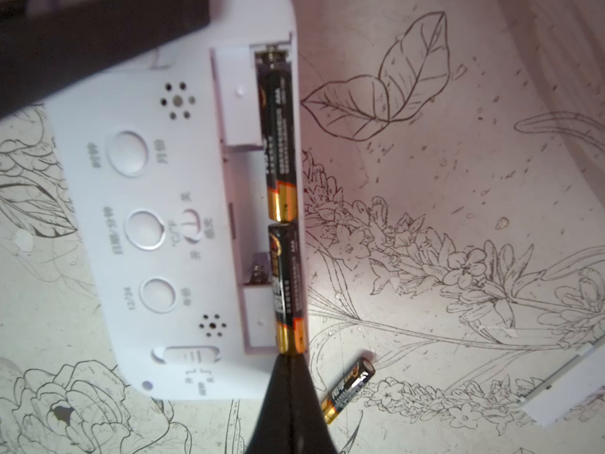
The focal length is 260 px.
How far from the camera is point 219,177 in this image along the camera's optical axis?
0.254ft

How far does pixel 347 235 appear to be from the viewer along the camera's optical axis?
0.438 ft

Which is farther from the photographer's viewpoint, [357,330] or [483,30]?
[357,330]

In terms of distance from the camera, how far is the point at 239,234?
0.292 feet

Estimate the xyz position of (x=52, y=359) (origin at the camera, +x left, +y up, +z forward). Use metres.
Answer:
(0.156, -0.077, 0.153)

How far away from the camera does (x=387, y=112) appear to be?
11.7cm

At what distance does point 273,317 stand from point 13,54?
0.087m

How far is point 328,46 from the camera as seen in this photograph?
109 millimetres

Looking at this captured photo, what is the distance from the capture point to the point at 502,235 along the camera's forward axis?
0.135 meters

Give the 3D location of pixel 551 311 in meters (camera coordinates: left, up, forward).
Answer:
(-0.135, -0.043, 0.148)

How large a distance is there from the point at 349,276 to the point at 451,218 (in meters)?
0.057

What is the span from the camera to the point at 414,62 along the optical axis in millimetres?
112

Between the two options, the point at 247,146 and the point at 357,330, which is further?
the point at 357,330

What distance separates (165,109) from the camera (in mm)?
71

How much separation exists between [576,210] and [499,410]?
0.393 ft

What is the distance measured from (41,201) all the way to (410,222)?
188mm

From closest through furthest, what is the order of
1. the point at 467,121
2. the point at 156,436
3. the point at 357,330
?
the point at 467,121 → the point at 357,330 → the point at 156,436

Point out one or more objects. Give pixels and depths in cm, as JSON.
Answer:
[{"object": "black-and-gold cylindrical battery", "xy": [283, 287], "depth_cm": 8.8}, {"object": "white rounded plastic alarm", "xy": [168, 184], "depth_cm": 7.7}]
